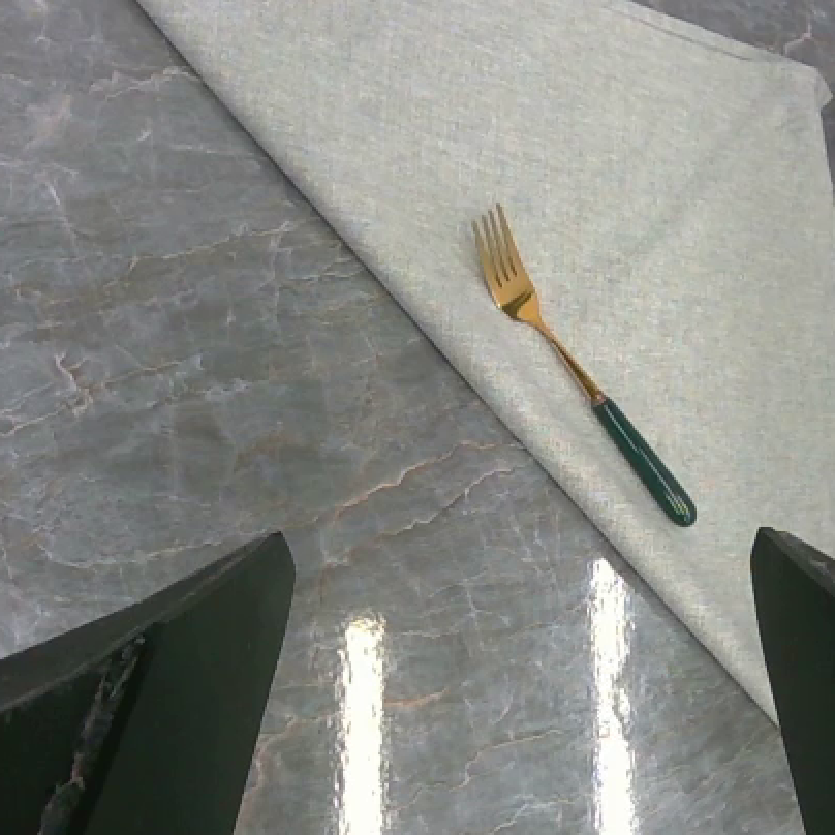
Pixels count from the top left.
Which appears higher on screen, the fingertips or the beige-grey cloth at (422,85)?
the beige-grey cloth at (422,85)
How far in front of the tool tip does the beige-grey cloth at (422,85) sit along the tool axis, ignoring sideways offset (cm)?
29.7
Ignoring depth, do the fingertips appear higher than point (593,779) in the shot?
yes
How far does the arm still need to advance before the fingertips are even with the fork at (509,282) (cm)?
23.0
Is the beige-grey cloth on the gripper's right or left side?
left
